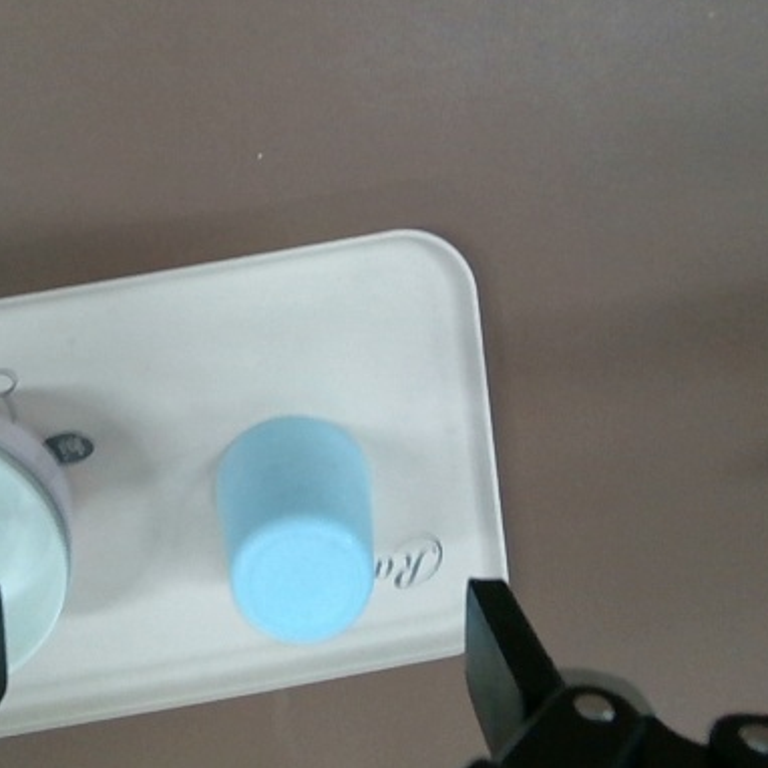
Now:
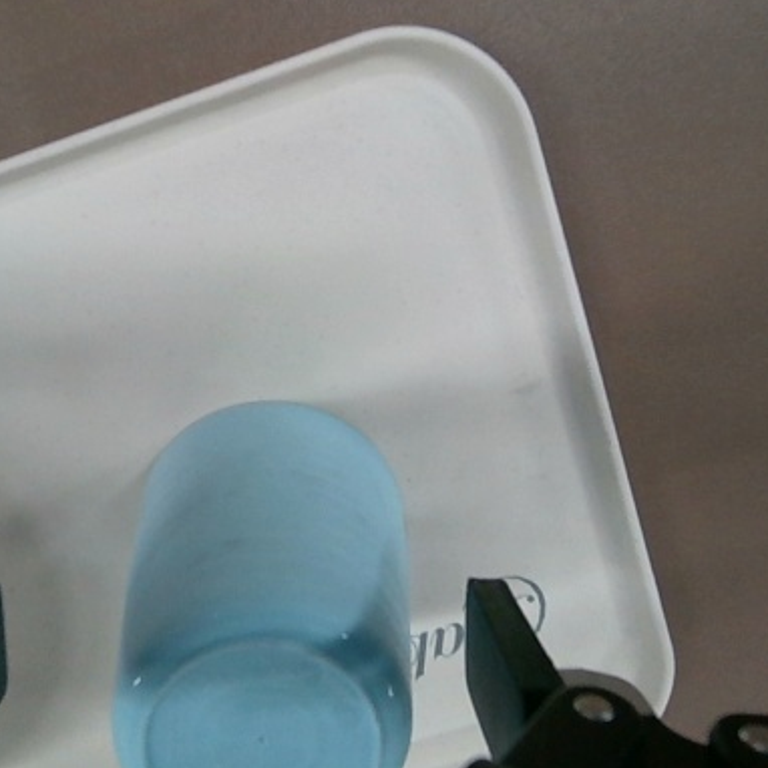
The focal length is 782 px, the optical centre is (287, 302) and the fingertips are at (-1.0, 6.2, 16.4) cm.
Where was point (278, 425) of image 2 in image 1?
[310, 431]
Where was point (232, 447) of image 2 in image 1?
[286, 439]
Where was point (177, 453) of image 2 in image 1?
[251, 439]
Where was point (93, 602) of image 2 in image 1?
[181, 516]
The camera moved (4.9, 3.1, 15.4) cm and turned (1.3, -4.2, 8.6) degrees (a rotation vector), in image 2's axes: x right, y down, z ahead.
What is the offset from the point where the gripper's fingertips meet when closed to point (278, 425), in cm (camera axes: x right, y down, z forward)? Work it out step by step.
In image 1: (310, 431)
Lens distortion: small
Corrected for the turn = (310, 431) rotated by (-1.3, 4.2, -8.6) degrees = (388, 441)
Parallax in x = 388 - 278 = 110 px
Pixels from centre = 388 - 287 = 101 px
Depth = (focal length * move right - pixels from centre * move ahead) / parallax = (782 * 4.9 - 101 * 15.4) / 110 = (3831.8 - 1555.4) / 110 = 2276.4 / 110 = 20.7 cm
Right of the camera = (x - centre x) * depth / focal length = (278 - 287) * 20.7 / 782 = -0.2 cm
Down from the camera = (y - centre y) * depth / focal length = (425 - 302) * 20.7 / 782 = 3.3 cm
From the fingertips = (right, down, depth) - fingertips = (-0.2, 3.3, 20.7) - (-1.0, 6.2, 16.4) = (0.8, -2.9, 4.3) cm
Would closing now pinch that exact spot? no
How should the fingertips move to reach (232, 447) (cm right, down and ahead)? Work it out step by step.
In image 1: (286, 439)
Lens distortion: small
Corrected for the turn = (286, 439) rotated by (-1.3, 4.2, -8.6) degrees = (365, 452)
Parallax in x = 365 - 232 = 133 px
Pixels from centre = 365 - 287 = 78 px
Depth = (focal length * move right - pixels from centre * move ahead) / parallax = (782 * 4.9 - 78 * 15.4) / 133 = (3831.8 - 1201.2) / 133 = 2630.6 / 133 = 19.8 cm
Right of the camera = (x - centre x) * depth / focal length = (232 - 287) * 19.8 / 782 = -1.4 cm
Down from the camera = (y - centre y) * depth / focal length = (447 - 302) * 19.8 / 782 = 3.7 cm
From the fingertips = (right, down, depth) - fingertips = (-1.4, 3.7, 19.8) - (-1.0, 6.2, 16.4) = (-0.4, -2.5, 3.4) cm
Would closing now pinch that exact spot? no
